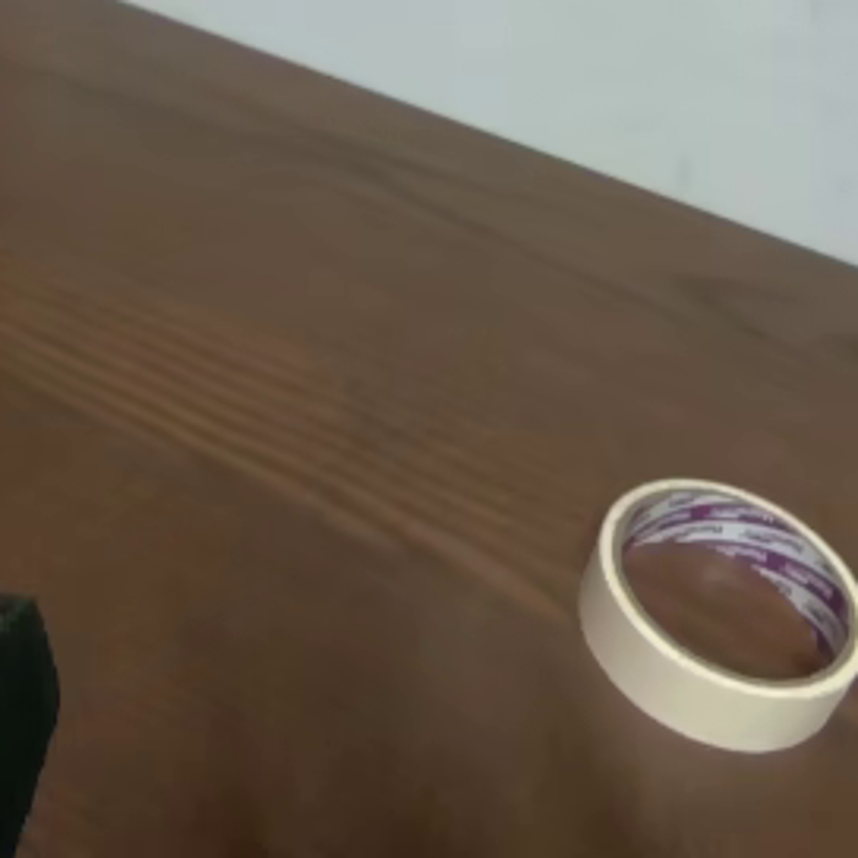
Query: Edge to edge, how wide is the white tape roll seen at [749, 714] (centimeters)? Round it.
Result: approx. 8 centimeters
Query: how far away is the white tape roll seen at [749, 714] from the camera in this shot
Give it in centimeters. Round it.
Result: approx. 29 centimeters
